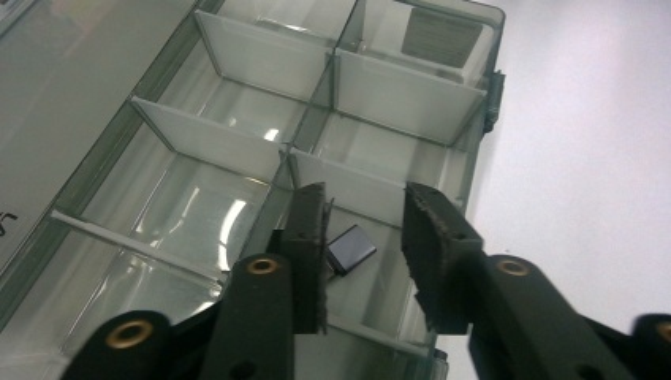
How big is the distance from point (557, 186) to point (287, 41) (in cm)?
14.4

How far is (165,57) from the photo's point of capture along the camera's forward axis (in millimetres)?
141

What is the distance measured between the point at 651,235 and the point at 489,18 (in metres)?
0.125

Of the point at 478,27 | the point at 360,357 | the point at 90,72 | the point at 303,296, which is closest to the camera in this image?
the point at 303,296

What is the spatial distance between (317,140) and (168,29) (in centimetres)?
11.0

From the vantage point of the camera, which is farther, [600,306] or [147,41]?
[147,41]

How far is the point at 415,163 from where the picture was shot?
0.552 feet

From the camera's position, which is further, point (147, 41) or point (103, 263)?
point (147, 41)

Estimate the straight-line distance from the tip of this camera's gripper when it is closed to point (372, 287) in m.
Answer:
0.047

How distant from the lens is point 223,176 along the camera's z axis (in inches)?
6.37

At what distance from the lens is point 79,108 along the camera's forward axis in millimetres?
171

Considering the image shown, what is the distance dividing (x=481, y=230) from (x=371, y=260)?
54 mm

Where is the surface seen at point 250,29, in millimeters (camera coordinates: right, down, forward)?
(-36, -68, 144)

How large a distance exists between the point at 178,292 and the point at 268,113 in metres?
0.095

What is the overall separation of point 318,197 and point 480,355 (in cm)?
5.2

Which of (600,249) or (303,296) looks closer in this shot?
(303,296)

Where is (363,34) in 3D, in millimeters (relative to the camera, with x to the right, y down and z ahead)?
(15, -88, 192)

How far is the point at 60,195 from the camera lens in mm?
115

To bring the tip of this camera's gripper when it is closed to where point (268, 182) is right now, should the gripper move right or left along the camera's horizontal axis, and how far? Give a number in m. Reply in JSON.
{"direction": "left", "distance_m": 0.041}

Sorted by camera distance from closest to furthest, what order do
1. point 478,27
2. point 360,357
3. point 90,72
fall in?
point 360,357 < point 478,27 < point 90,72

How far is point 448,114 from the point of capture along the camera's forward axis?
0.150m

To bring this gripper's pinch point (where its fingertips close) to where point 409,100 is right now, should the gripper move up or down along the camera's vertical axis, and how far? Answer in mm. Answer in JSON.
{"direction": "up", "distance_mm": 47}

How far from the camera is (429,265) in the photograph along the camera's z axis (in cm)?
8.2

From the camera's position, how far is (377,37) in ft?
0.637

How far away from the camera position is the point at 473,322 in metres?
0.073

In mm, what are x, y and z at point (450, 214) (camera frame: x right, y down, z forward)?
(28, 6, 84)

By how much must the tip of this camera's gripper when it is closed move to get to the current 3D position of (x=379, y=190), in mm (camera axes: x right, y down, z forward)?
(6, -7, 14)
